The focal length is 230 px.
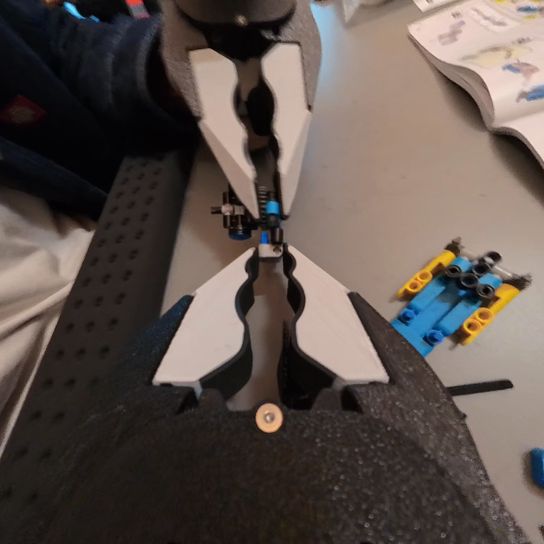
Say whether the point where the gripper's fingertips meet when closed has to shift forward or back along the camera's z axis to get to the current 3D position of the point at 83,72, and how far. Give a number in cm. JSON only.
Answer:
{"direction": "forward", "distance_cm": 10.1}

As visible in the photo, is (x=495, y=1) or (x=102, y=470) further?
(x=495, y=1)

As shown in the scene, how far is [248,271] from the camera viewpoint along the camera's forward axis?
114 mm

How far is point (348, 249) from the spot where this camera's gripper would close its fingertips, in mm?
60

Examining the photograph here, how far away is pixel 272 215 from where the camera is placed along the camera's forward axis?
0.137m

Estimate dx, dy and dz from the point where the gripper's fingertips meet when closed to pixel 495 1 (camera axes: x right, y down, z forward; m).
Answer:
(0.221, -0.251, 0.073)

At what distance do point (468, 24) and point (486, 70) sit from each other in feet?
0.355

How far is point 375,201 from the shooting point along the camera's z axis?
179 mm

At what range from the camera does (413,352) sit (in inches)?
2.78

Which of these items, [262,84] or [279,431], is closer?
[279,431]

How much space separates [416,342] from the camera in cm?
12.5

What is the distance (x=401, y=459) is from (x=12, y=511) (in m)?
0.239

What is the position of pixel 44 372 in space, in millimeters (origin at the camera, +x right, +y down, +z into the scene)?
(-181, 80, 182)

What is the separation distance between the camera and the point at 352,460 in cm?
4.5

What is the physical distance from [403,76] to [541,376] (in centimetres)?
27.2

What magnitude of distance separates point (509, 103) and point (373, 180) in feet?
0.331

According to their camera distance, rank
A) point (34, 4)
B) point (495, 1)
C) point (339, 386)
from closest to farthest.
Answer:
point (339, 386) → point (495, 1) → point (34, 4)

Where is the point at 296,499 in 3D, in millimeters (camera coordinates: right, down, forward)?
(4, 40, 40)

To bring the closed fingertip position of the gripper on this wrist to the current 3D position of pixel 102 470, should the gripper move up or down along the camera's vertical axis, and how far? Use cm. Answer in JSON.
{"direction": "down", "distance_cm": 5.3}

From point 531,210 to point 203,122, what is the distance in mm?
206

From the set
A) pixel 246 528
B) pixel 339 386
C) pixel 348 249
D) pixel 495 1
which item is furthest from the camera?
pixel 495 1

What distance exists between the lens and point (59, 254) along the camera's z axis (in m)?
0.294

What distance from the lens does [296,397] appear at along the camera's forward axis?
0.452 feet

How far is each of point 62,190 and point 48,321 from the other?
162 millimetres

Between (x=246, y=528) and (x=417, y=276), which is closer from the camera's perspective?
(x=246, y=528)

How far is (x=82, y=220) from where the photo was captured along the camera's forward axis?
36.0 centimetres

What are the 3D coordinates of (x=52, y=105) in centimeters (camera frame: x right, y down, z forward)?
(-23.7, -17.9, 24.6)
